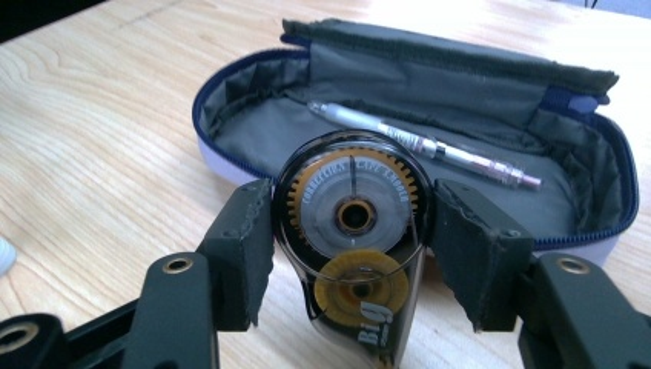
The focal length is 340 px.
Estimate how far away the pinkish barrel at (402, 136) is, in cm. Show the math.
Real span ≈ 14.9 cm
Opposite edges: (311, 103), (540, 187)
Span in pixels = √((540 − 311)² + (187 − 103)²) = 244 px
Distance from the camera = focal length × real span ÷ span in pixels = 340 × 14.9 ÷ 244 = 20.8 cm
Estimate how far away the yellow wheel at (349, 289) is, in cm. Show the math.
Real span ≈ 2.6 cm
Opposite edges: (317, 300), (403, 271)
Span in pixels = √((403 − 317)² + (300 − 271)²) = 91 px
Distance from the camera = focal length × real span ÷ span in pixels = 340 × 2.6 ÷ 91 = 9.7 cm
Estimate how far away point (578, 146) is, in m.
0.18
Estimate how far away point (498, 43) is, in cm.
29.8
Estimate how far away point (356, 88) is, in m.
0.23
